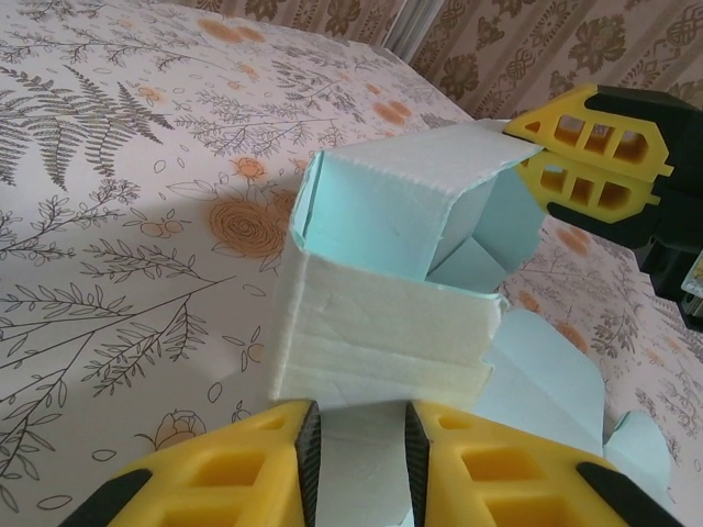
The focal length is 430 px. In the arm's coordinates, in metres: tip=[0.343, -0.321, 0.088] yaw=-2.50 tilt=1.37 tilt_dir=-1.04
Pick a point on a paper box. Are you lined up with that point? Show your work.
Paper box: at (385, 329)
Where the gripper would land if lowered straight down: (363, 420)
Error right in the picture ≈ -0.009 m (as if seen from straight overhead; perspective puts the point's pixel right of the landing spot)
Error up in the picture ≈ 0.002 m
Picture right, in the arm's axes = (cos(yaw), sin(yaw)) = (cos(-2.50), sin(-2.50)) = (-0.801, -0.598)
Picture up, in the arm's axes = (-sin(yaw), cos(yaw)) = (0.598, -0.801)
Move = error right × picture right + error up × picture up = -0.009 × (-0.801, -0.598) + 0.002 × (0.598, -0.801) = (0.008, 0.004) m
Target = tip + move = (0.343, -0.321) + (0.008, 0.004) = (0.351, -0.317) m
Length of the move = √(0.008² + 0.004²) = 0.009 m
Lined up (within 0.02 m)? 0.009 < 0.02, so yes
